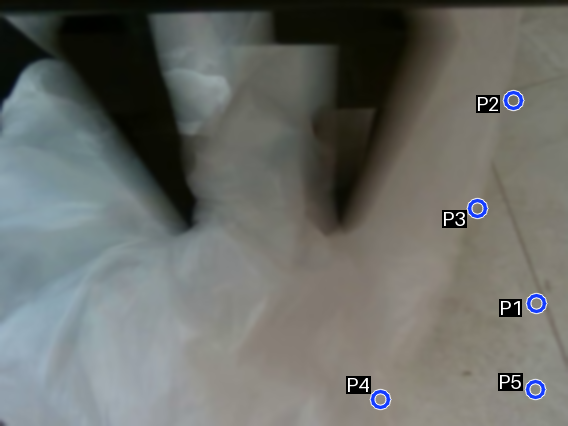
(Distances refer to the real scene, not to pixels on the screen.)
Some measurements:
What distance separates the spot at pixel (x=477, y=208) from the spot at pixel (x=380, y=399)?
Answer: 193mm
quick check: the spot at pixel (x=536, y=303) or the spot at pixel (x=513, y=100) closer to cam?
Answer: The spot at pixel (x=536, y=303)
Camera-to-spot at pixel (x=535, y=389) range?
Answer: 295mm
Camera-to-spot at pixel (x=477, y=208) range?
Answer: 352mm
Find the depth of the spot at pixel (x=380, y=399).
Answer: 327mm
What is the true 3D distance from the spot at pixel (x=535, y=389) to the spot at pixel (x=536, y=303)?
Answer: 67mm
